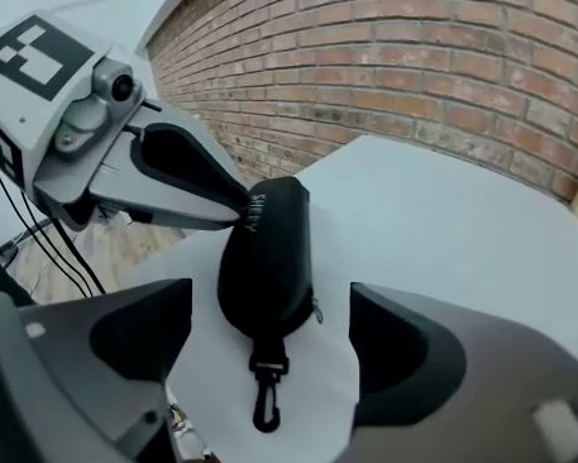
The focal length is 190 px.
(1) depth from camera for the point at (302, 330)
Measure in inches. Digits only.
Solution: 6.0
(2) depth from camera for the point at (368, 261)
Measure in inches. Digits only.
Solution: 7.7
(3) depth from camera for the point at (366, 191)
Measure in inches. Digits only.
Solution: 11.1
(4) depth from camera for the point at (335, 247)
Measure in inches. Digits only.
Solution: 8.3
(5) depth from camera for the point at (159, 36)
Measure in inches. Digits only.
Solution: 31.5
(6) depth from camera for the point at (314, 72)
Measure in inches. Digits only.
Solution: 17.8
